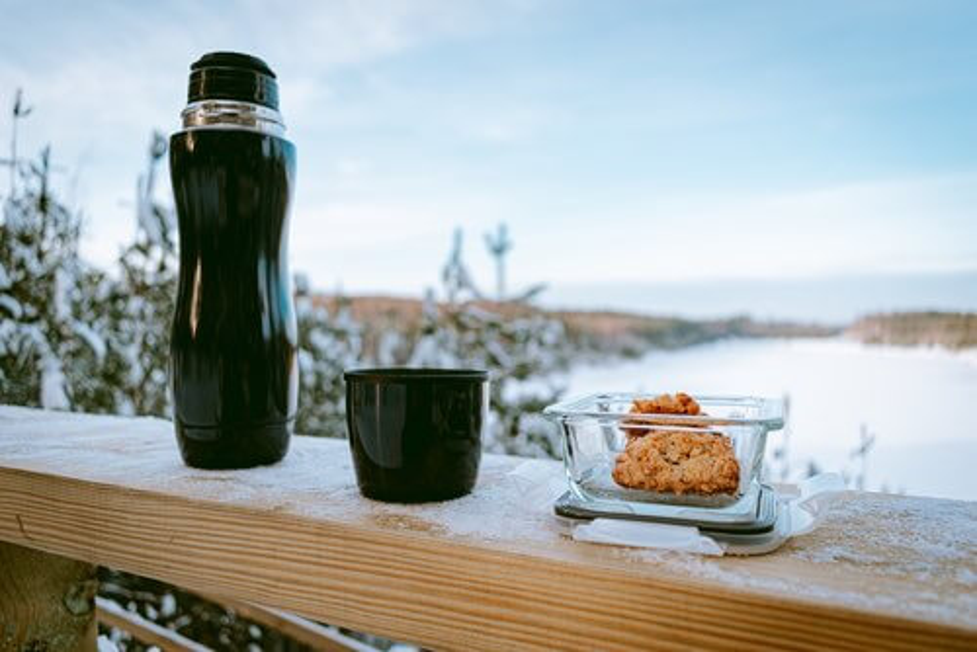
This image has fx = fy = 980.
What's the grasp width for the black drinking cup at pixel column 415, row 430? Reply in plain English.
Maybe 8.0 cm.

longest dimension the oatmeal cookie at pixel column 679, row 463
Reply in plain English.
About 6.3 cm.

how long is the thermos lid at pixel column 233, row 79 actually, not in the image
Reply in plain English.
5.6 cm, roughly.

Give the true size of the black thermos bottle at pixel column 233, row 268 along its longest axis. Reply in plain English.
Roughly 26.8 cm at its longest.

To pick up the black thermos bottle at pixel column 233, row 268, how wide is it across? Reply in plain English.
About 6.8 cm, judging by the image.

